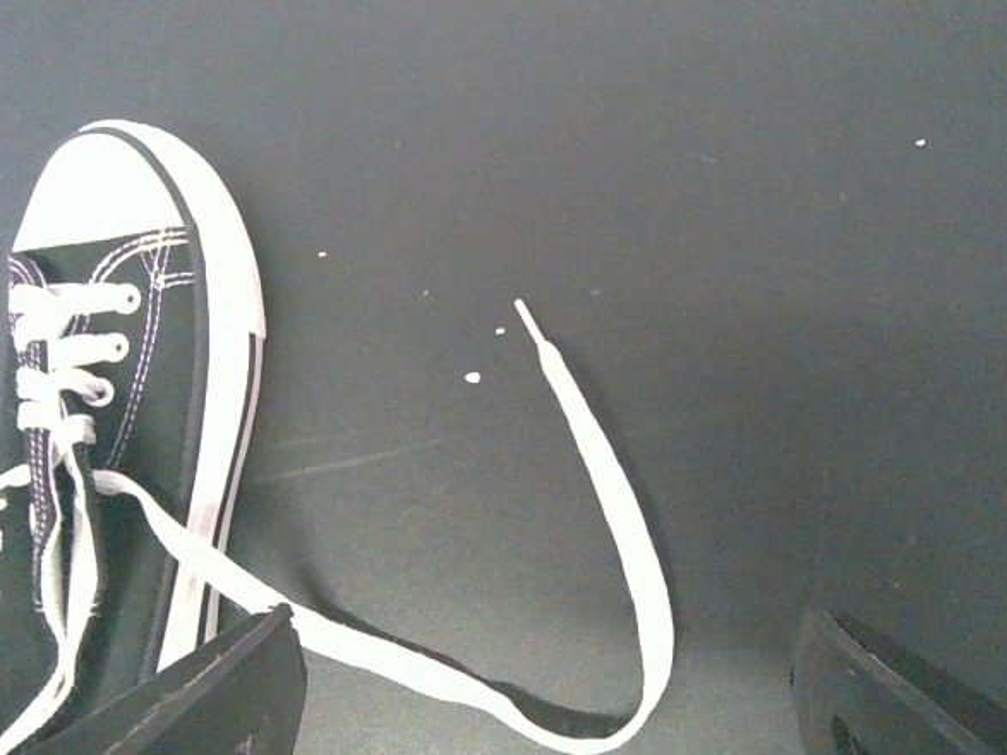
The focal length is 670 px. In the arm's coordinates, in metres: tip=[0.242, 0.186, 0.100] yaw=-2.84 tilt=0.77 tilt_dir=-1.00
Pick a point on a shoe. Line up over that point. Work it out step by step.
Shoe: at (136, 316)
Where the gripper would land: (632, 630)
Gap right in the image ~ -0.155 m
Gap up in the image ~ 0.097 m
Image right, in the arm's axes = (cos(yaw), sin(yaw)) = (cos(-2.84), sin(-2.84)) = (-0.955, -0.297)
Image up, in the arm's axes = (-sin(yaw), cos(yaw)) = (0.297, -0.955)
Move = gap right * image right + gap up * image up = -0.155 * (-0.955, -0.297) + 0.097 * (0.297, -0.955) = (0.177, -0.047) m
New position = tip + move = (0.242, 0.186) + (0.177, -0.047) = (0.419, 0.139) m
Length of the move = sqrt(0.177**2 + (-0.047)**2) = 0.183 m
Lined up already (within 0.02 m)? 0.183 >= 0.02, so no
